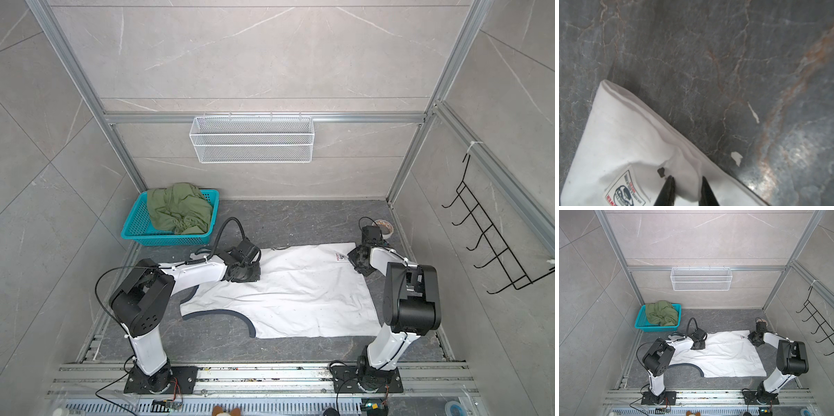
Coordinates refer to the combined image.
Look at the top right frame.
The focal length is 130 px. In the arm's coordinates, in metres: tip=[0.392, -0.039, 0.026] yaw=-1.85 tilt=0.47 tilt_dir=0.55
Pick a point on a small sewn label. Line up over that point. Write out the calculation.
Small sewn label: at (625, 196)
Spot straight below the gripper: (691, 168)
Error right in the image: about -0.062 m
Error up in the image: about -0.031 m
Image right, in the arm's axes = (cos(yaw), sin(yaw)) = (cos(-1.85), sin(-1.85)) = (-0.276, -0.961)
Image up, in the arm's axes = (-sin(yaw), cos(yaw)) = (0.961, -0.276)
Move = error right * image right + error up * image up = -0.062 * (-0.276, -0.961) + (-0.031) * (0.961, -0.276) = (-0.013, 0.068) m
New position = tip + move = (0.392, -0.039) + (-0.013, 0.068) = (0.379, 0.029) m
Distance to move = sqrt((-0.013)^2 + 0.068^2) = 0.069 m
Lined up before the move (within 0.02 m)? 0.069 >= 0.02, so no
